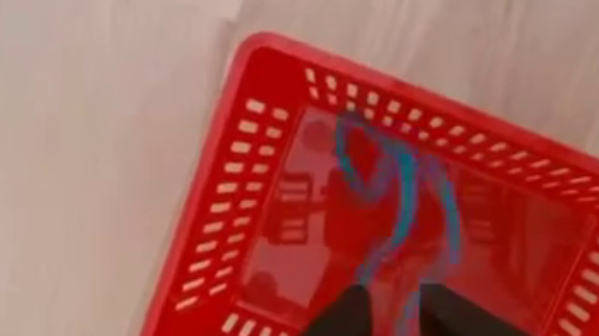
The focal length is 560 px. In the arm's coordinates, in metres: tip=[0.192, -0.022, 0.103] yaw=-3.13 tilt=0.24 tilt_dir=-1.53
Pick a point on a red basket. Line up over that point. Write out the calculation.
Red basket: at (217, 242)
Going straight down, the gripper lands at: (370, 238)
Offset right in the picture ~ -0.054 m
Offset up in the picture ~ 0.003 m
Picture right, in the arm's axes = (cos(yaw), sin(yaw)) = (cos(-3.13), sin(-3.13)) = (-1.000, -0.012)
Picture up, in the arm's axes = (-sin(yaw), cos(yaw)) = (0.012, -1.000)
Move = offset right * picture right + offset up * picture up = -0.054 * (-1.000, -0.012) + 0.003 * (0.012, -1.000) = (0.054, -0.002) m
Target = tip + move = (0.192, -0.022) + (0.054, -0.002) = (0.246, -0.024) m
Length of the move = sqrt(0.054**2 + (-0.002)**2) = 0.054 m
Already lined up (within 0.02 m)? 0.054 >= 0.02, so no
